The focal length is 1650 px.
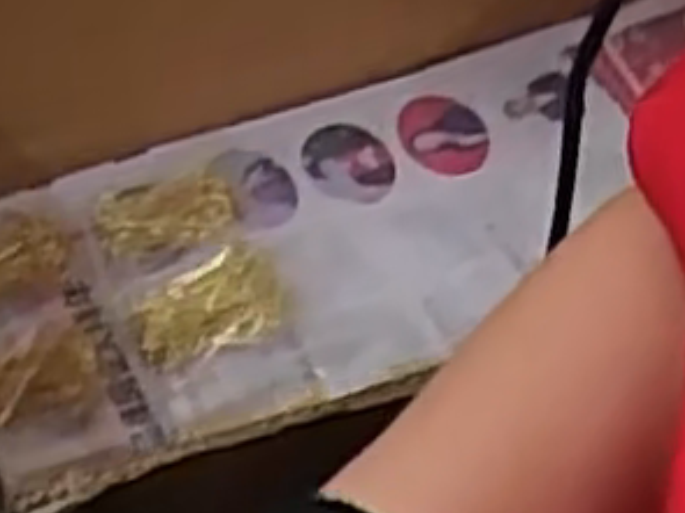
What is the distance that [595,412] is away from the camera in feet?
1.251

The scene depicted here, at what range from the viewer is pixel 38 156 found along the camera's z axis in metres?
0.857

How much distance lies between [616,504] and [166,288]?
1.482 ft

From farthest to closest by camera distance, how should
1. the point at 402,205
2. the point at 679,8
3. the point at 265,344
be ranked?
the point at 679,8 > the point at 402,205 > the point at 265,344

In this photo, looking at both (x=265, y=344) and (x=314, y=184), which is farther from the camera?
(x=314, y=184)

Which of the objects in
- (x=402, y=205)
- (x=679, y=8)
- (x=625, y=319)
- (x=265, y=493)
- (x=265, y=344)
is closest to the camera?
(x=625, y=319)

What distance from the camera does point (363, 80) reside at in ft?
3.046

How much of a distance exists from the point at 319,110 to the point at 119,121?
4.53 inches

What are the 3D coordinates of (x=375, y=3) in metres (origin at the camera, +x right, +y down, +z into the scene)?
(0.018, -0.138, 0.900)

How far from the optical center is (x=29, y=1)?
0.783 metres

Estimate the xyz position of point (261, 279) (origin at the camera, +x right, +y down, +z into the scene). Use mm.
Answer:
(-40, 11, 804)

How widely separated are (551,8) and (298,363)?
296mm

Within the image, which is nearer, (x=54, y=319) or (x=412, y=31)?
(x=54, y=319)

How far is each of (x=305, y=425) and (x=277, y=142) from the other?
0.393m

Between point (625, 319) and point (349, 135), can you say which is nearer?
point (625, 319)

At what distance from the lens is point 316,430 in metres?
0.531

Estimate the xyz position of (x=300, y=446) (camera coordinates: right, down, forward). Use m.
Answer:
(-0.013, 0.061, 0.530)

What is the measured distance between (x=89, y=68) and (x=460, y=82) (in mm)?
227

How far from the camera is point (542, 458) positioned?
1.235 feet

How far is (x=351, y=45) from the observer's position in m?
0.910

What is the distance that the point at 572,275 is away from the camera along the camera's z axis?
1.393 ft

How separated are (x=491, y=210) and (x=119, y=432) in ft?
0.787

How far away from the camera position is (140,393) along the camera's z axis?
0.778 m
